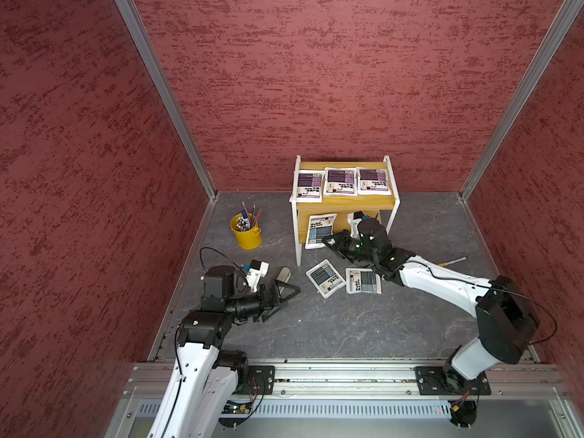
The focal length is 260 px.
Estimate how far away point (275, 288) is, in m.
0.627
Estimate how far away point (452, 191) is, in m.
1.247
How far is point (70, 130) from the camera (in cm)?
57.7
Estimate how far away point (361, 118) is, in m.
0.978
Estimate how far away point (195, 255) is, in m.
1.043
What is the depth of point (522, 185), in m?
0.917
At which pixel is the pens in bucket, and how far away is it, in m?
(243, 222), 0.903 m
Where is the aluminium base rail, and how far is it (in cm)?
(294, 381), 76.6 cm
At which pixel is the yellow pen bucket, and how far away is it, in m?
(251, 238), 0.997 m
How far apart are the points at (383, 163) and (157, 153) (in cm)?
74.5
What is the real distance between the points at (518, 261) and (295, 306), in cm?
79.7
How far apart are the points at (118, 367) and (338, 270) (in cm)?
69.5
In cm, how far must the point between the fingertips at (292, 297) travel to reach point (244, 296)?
13.0
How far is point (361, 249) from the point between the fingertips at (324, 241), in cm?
14.9
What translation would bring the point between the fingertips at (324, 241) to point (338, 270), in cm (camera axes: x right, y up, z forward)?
5.1, -12.0, 15.3
